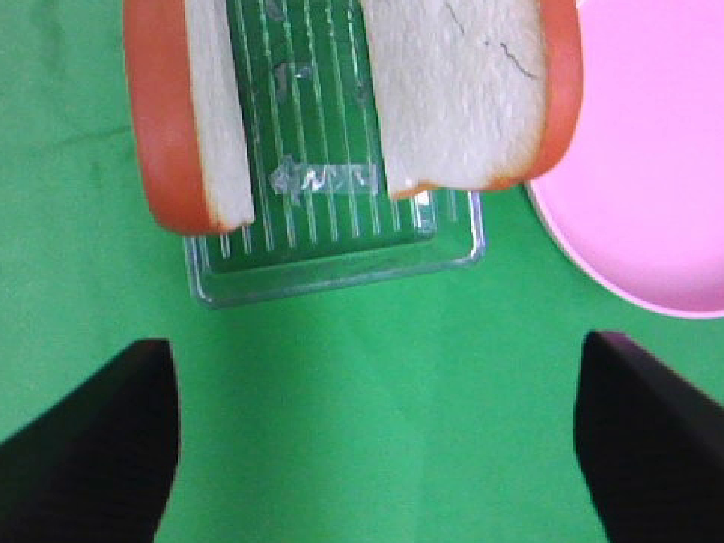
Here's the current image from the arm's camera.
**L/R offset to the plate seen at x=700, y=191 from the tips (millimetres)? Just the number. Positive means left.**
-189

**Distance from the jaw tips to the plate seen at x=700, y=191 along the approach axis (millimetres)? Just the number.**
293

**Along the approach direction, how far must the gripper still advance to reach the bread slice seen at x=185, y=109 (millimetres)? Just the number.**
122

**Horizontal and vertical move so the jaws point at the bread slice seen at x=185, y=109 (millimetres)? Just the number. Count left and down as positive.**
(56, -16)

